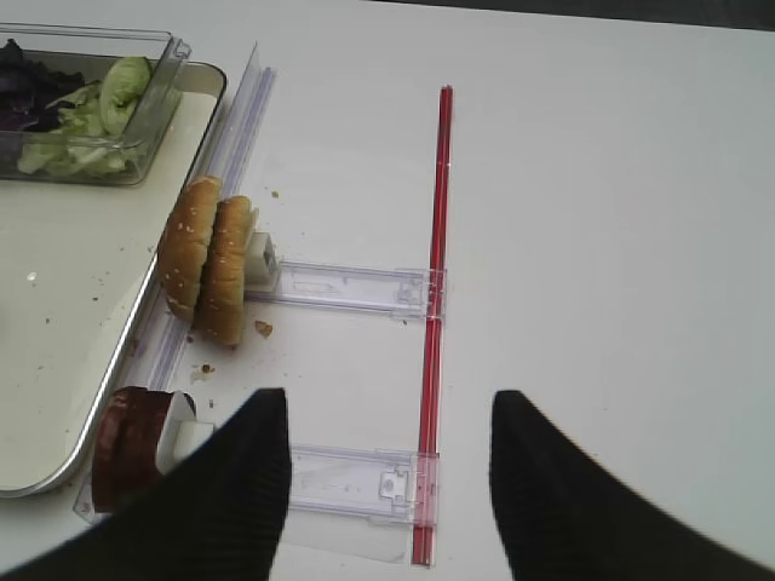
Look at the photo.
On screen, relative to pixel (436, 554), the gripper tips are higher.
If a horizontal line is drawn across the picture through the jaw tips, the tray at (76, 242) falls above it.
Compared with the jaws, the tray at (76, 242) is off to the left.
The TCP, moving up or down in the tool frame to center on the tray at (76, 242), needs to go 0.064 m down.
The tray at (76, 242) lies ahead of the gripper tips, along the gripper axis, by 0.287 m.
